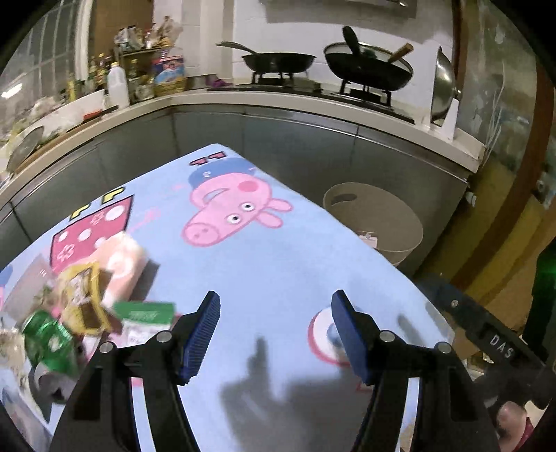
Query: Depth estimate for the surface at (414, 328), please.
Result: 20.2 cm
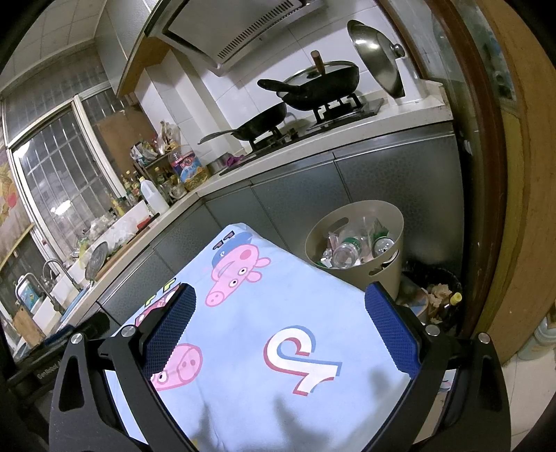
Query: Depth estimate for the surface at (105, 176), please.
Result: 116.6 cm
